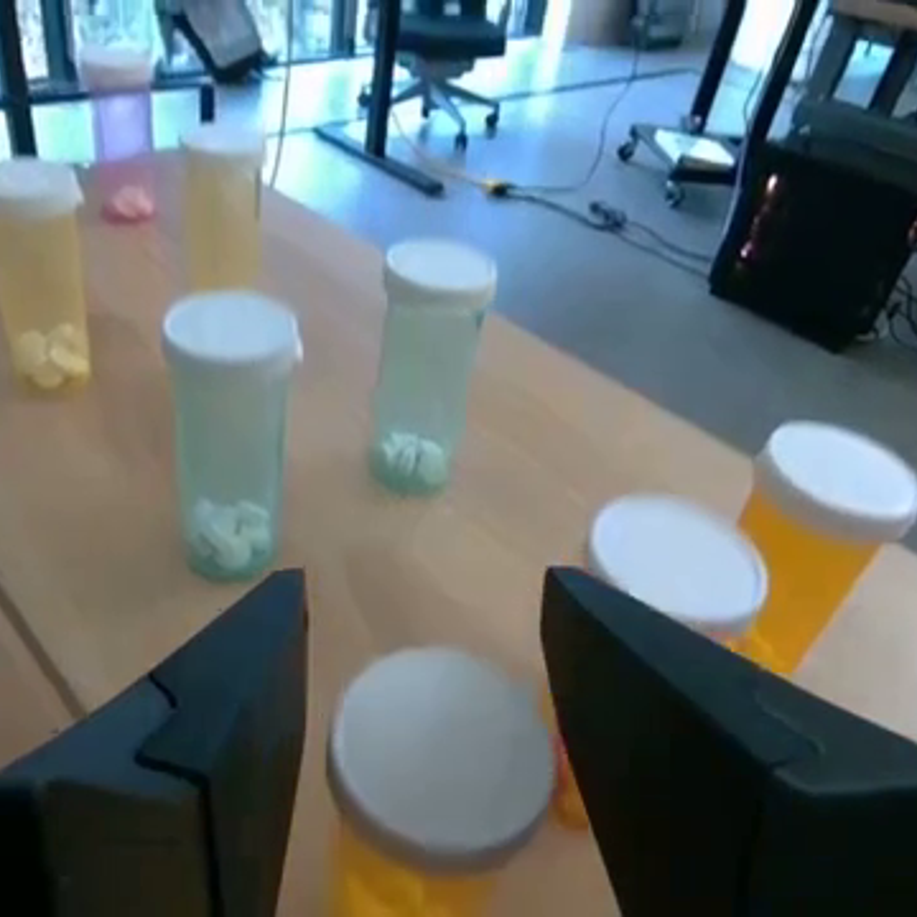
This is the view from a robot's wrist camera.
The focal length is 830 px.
**Question:** Suppose the gripper picks items starting from the bottom of the frame and working up. Which of the white cap near 668,551 or the pink bottle near 115,67 does it pick first?
**Answer:** the white cap

**Question:** If the pink bottle near 115,67 and the white cap near 668,551 swapped places, which way would the pink bottle near 115,67 have to move across the image, right or left?
**Answer:** right

**Question:** If a robot used the pink bottle near 115,67's position as its estimate of where the white cap near 668,551 is, which way would that estimate be off in the image, left or right?
**Answer:** left

**Question:** If the white cap near 668,551 and the pink bottle near 115,67 swapped places, would the white cap near 668,551 look smaller to the camera afterward?
**Answer:** yes

**Question:** Measuring distance in pixels from the image's bottom edge, which of the pink bottle near 115,67 or the white cap near 668,551 is farther?
**Answer:** the pink bottle

